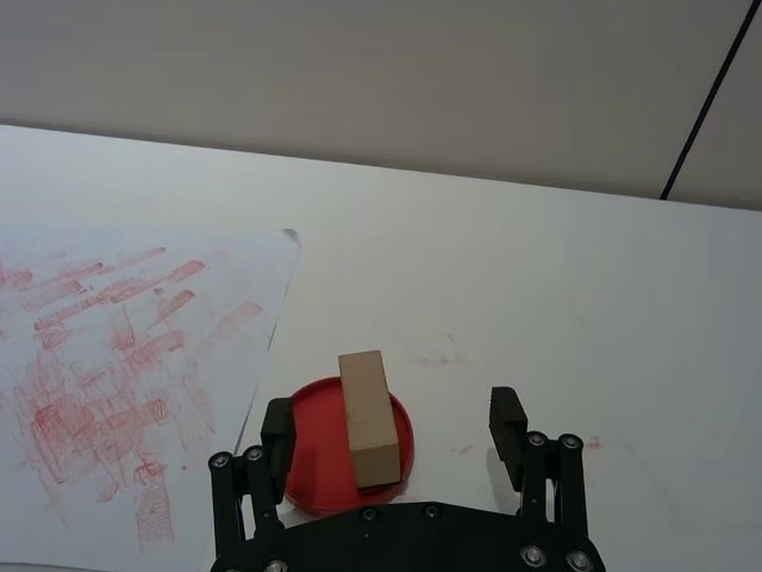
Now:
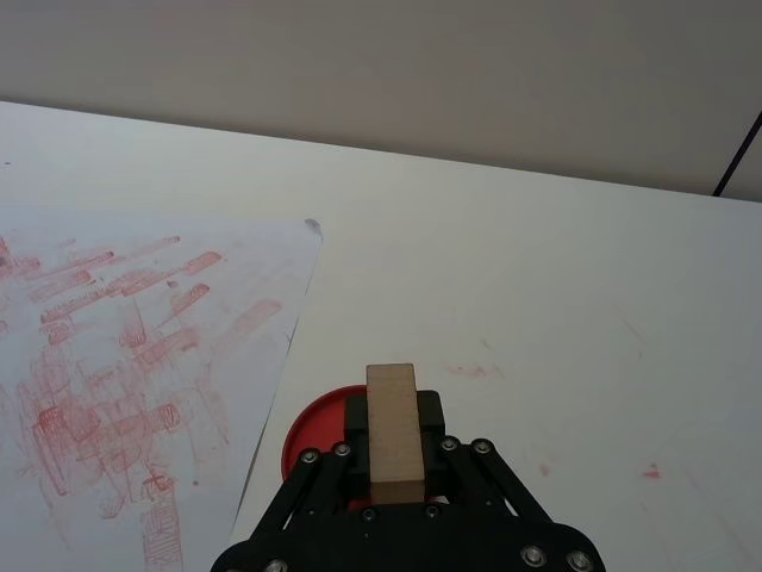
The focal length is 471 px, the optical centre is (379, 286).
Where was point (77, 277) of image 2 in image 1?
[68, 286]
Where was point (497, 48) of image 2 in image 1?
[456, 67]
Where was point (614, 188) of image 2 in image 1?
[570, 193]
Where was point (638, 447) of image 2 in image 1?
[587, 423]
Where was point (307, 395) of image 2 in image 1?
[286, 387]
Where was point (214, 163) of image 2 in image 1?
[197, 179]
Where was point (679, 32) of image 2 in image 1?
[616, 52]
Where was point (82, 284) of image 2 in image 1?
[73, 293]
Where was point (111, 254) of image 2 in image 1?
[100, 265]
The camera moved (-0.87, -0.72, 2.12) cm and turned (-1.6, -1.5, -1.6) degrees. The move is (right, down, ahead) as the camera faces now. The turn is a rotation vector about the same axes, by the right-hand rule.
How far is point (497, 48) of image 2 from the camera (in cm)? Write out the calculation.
Match in image 1: (456, 67)
Lens distortion: small
Without the rotation = (456, 67) rotated by (1.6, 1.5, 1.6) degrees = (476, 52)
Shift in x = 476 - 497 = -21 px
Pixels from centre = 476 - 379 = 97 px
Depth = (focal length * move right - pixels from centre * move ahead) / shift = (471 * (-0.87) - 97 * 2.12) / (-21) = (-409.77 - 205.64) / (-21) = -615.41 / (-21) = 29.3 cm
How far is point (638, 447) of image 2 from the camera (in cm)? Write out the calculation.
Match in image 1: (587, 423)
Lens distortion: small
Without the rotation = (587, 423) rotated by (1.6, 1.5, 1.6) degrees = (596, 416)
Shift in x = 596 - 638 = -42 px
Pixels from centre = 596 - 379 = 217 px
Depth = (focal length * move right - pixels from centre * move ahead) / shift = (471 * (-0.87) - 217 * 2.12) / (-42) = (-409.77 - 460.04) / (-42) = -869.81 / (-42) = 20.7 cm
